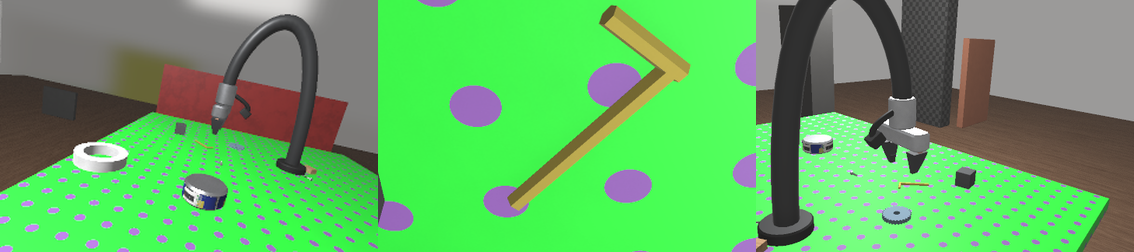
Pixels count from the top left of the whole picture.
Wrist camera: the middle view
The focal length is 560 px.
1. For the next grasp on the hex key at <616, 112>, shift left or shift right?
right
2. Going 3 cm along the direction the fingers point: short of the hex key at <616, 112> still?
Yes.
